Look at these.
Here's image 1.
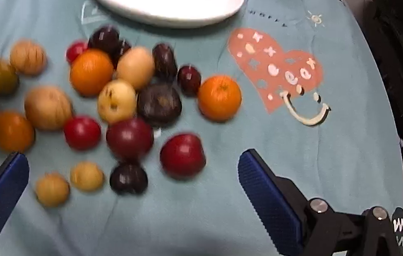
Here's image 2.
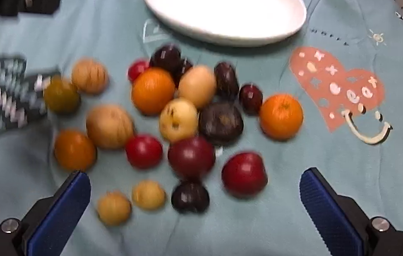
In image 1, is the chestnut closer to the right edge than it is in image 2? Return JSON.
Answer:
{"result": "no"}
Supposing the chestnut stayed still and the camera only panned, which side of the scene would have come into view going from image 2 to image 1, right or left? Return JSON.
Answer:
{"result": "right"}
